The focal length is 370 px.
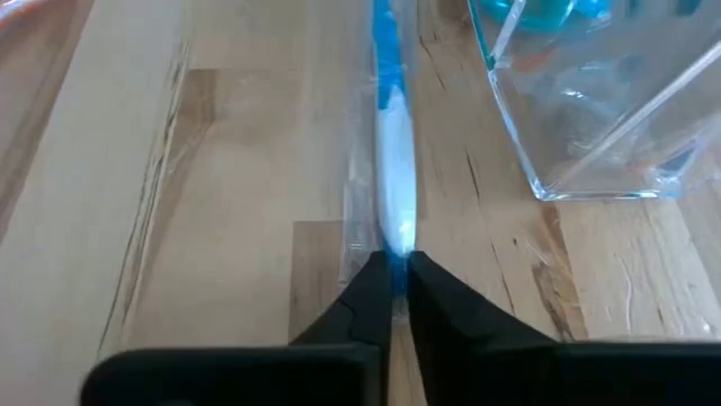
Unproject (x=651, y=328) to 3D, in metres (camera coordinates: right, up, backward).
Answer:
(0.077, -0.034, -0.098)

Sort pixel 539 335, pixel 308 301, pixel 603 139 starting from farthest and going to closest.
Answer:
pixel 603 139, pixel 308 301, pixel 539 335

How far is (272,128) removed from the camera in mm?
114

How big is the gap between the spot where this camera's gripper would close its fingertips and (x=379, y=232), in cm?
1.3

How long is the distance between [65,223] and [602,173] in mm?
159

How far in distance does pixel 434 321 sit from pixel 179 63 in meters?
0.114

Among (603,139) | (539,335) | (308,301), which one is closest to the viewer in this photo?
(539,335)

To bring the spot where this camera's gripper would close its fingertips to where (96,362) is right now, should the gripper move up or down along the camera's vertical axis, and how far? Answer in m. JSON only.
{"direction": "down", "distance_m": 0.021}

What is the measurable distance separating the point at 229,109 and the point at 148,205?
0.037 meters

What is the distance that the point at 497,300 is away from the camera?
99 mm

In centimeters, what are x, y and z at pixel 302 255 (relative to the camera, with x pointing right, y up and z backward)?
(-1.8, -1.4, -10.0)

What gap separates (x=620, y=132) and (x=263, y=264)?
0.394 ft

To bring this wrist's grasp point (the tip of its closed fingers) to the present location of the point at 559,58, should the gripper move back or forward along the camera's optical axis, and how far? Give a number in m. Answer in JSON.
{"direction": "forward", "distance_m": 0.023}

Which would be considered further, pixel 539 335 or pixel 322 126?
pixel 322 126

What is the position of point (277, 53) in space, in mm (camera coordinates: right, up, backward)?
(-31, 51, -124)

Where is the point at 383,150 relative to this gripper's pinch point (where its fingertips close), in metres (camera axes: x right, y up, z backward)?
(-0.006, 0.034, -0.001)

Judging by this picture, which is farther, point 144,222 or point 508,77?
point 508,77

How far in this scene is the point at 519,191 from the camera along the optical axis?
0.111 metres

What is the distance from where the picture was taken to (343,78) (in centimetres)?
12.2

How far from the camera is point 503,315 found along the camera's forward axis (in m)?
0.067

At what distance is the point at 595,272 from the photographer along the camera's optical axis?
0.103m

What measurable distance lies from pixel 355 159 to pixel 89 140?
0.080 m

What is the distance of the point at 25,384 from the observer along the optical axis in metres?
0.085

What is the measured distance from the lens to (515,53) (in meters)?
0.132

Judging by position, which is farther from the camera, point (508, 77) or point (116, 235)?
point (508, 77)

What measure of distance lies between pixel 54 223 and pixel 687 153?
0.634 feet

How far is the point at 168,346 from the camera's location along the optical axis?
3.55 inches
